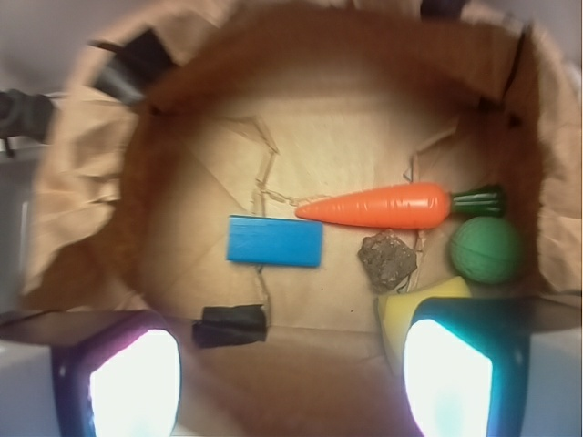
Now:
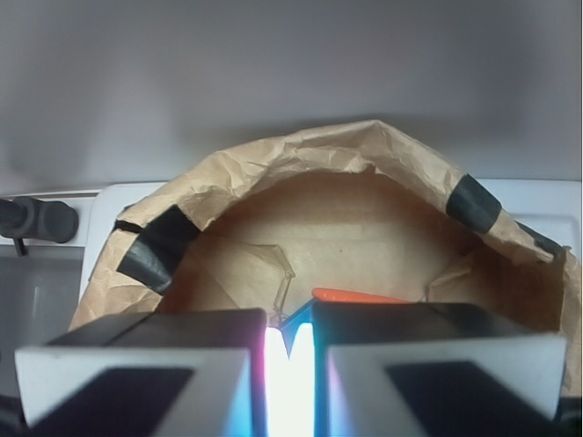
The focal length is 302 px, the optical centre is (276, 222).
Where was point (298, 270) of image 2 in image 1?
[282, 147]
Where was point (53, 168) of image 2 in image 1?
[36, 57]
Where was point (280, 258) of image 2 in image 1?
[263, 133]
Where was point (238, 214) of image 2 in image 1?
[220, 91]
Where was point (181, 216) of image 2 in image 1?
[157, 40]
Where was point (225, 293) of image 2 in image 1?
[207, 171]
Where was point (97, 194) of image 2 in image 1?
hidden
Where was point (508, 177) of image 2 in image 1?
hidden
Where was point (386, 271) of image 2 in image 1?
[370, 144]
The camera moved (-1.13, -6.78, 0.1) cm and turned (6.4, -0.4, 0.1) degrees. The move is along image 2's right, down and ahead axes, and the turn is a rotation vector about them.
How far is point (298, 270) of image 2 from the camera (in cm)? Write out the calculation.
In image 1: (282, 147)
Lens distortion: small
Without the rotation = (282, 147) rotated by (-6.4, 0.4, -0.1) degrees = (284, 182)
Shift in y = 182 - 270 = -88 px
Pixels from centre = 182 - 222 = -40 px
Depth = (focal length · move down - pixels from centre · move ahead) / shift = (302 · (-6.78) - (-40) · 0.1) / (-88) = (-2047.56 - (-4)) / (-88) = -2043.56 / (-88) = 23.2 cm
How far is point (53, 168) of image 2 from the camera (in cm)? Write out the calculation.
In image 1: (36, 57)
Lens distortion: too large to triangulate
Estimated depth ≈ 24.8 cm
